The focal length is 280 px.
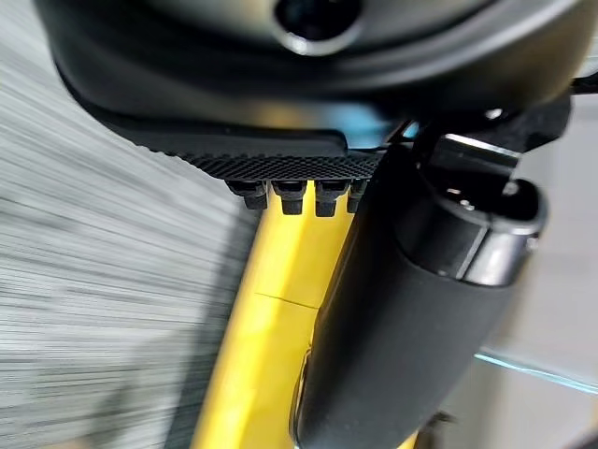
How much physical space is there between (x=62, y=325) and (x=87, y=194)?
250 millimetres

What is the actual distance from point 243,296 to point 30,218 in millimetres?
409

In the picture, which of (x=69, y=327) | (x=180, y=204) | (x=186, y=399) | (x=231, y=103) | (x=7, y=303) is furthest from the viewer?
(x=186, y=399)

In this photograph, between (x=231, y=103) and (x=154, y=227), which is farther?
(x=154, y=227)

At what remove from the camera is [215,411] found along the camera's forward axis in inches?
24.85

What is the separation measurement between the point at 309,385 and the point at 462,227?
2.22 inches

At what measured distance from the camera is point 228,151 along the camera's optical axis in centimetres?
6.9

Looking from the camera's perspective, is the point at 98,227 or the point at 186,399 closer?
the point at 98,227

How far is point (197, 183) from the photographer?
685 mm

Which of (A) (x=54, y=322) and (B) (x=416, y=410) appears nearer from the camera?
(B) (x=416, y=410)

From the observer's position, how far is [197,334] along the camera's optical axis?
0.752 meters

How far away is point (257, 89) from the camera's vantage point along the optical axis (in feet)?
0.161

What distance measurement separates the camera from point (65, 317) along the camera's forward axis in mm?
527

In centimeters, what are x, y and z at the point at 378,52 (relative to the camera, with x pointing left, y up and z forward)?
(-1.0, 2.8, 4.3)

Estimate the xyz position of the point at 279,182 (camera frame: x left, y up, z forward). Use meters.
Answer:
(0.018, 0.030, 0.156)

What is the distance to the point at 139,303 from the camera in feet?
2.049

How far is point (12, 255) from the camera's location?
0.454m

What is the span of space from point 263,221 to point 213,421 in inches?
18.47

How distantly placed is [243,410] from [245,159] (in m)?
0.752

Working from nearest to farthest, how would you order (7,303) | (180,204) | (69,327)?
(7,303), (69,327), (180,204)

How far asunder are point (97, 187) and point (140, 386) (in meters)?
0.457

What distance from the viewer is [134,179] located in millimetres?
579

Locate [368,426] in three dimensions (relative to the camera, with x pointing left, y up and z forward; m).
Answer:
(-0.014, -0.047, 0.071)
